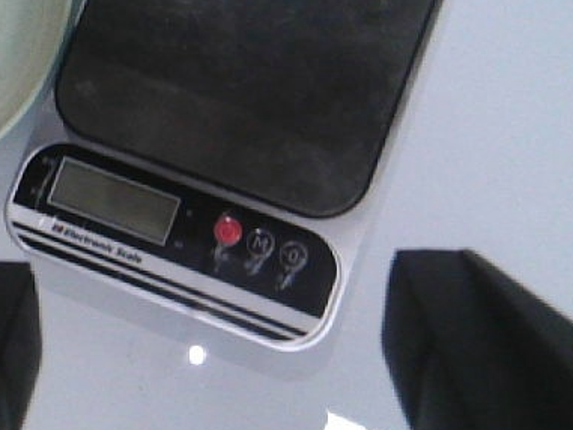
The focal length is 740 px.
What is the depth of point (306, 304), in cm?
30.6
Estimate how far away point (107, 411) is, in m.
0.33
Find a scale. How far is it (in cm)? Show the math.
Location: (244, 50)
Edges: (77, 24), (387, 136)
Apparent span = sqrt((387 - 77)^2 + (136 - 24)^2) = 330 px
Actual span ≈ 13.6 cm
Distance = focal length * actual span / apparent span = 740 * 13.6 / 330 = 30.5 cm
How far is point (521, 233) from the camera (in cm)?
32.6
